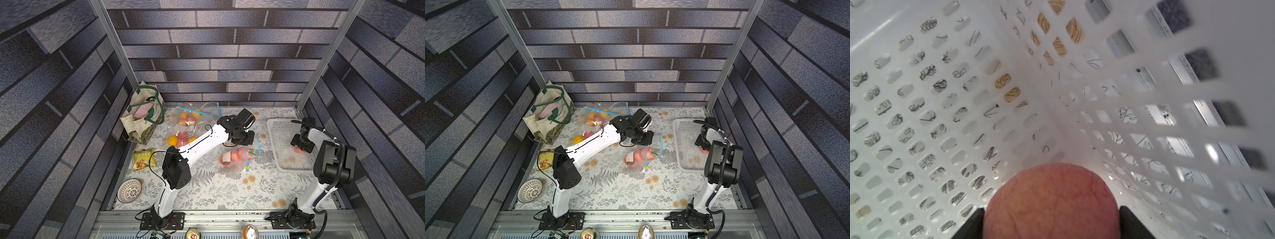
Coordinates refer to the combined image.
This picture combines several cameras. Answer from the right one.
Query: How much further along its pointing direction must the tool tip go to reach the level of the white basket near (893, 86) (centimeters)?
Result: The white basket near (893, 86) is 4.1 cm ahead.
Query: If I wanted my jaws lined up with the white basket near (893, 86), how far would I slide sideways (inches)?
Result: From here, 3.6 in to the left.
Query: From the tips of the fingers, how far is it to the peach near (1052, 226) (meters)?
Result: Something like 0.021 m.
